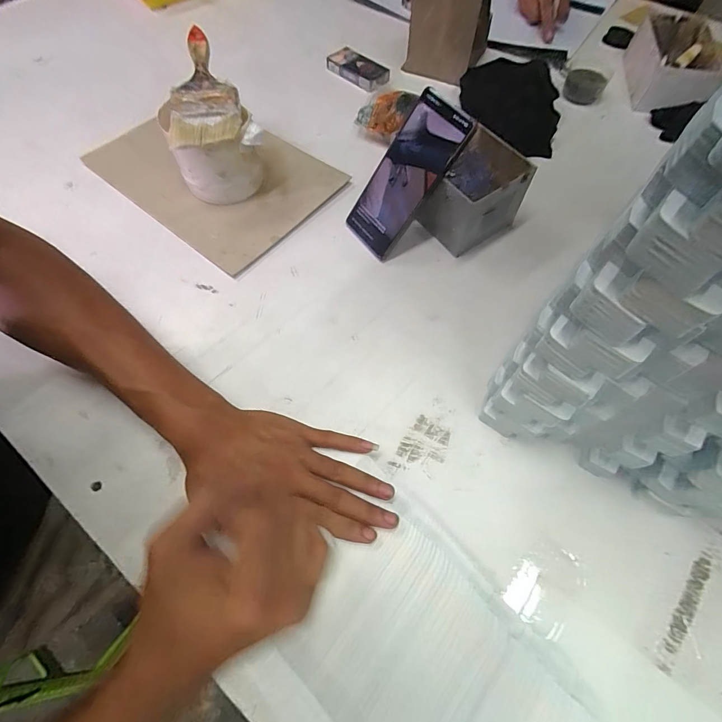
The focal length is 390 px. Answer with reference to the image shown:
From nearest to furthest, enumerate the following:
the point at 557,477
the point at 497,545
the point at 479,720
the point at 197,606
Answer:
the point at 197,606
the point at 479,720
the point at 497,545
the point at 557,477

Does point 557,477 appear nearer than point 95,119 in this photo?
Yes

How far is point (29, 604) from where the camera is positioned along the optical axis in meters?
0.358

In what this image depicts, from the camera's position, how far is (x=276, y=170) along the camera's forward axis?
1.682 feet

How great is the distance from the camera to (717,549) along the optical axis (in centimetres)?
32.1

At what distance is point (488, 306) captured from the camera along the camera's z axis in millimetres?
442

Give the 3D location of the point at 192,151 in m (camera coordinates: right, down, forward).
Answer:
(-0.186, -0.232, 0.426)

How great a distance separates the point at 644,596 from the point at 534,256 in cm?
35.3

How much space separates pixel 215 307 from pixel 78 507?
0.225m

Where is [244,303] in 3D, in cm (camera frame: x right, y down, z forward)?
(-13.0, -6.4, 43.3)

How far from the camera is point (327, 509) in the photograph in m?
0.307

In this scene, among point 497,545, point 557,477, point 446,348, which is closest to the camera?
point 497,545

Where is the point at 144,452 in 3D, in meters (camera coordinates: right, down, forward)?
(-0.200, 0.084, 0.355)

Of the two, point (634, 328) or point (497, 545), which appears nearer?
point (634, 328)

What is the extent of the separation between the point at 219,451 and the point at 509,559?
251mm

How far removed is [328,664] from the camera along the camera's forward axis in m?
0.270

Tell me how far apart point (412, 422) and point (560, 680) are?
0.214 m

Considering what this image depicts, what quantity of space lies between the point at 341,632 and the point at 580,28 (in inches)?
39.21

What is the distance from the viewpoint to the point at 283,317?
0.424m

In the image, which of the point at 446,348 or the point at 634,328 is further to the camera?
the point at 446,348

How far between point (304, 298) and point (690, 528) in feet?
1.381

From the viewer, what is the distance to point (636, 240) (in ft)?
0.554

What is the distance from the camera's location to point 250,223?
47.8 centimetres
